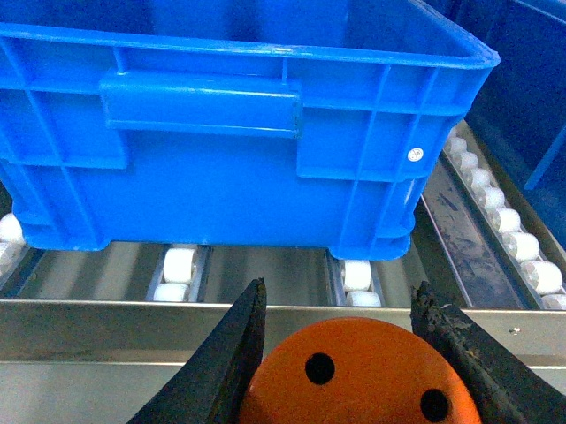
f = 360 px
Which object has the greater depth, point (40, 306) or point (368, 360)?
point (40, 306)
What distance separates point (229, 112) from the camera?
approximately 18.1 cm
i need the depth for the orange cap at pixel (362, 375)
approximately 6.5 cm
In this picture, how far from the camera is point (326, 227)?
approximately 26.3 cm
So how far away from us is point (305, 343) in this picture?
approximately 7.0 cm
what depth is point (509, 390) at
approximately 6.1 cm
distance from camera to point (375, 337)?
approximately 7.1 cm
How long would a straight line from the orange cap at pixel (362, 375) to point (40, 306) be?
approximately 23.9 cm
